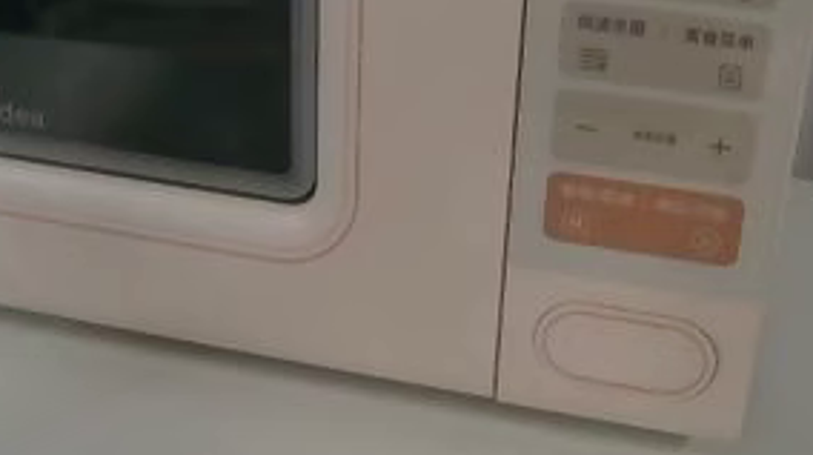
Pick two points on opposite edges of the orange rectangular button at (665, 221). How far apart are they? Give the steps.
Real span ≈ 5.9 cm
Endpoints: (544, 203), (740, 233)
Apparent span = √((740 − 544)² + (233 − 203)²) = 198 px
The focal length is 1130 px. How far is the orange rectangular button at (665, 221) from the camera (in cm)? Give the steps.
Depth = focal length × real span / apparent span = 1130 × 5.9 / 198 = 33.7 cm
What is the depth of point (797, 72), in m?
0.31
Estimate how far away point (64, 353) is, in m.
0.40
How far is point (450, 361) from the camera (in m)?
0.37
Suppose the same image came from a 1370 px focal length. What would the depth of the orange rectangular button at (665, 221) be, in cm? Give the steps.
Depth = focal length × real span / apparent span = 1370 × 5.9 / 198 = 40.8 cm
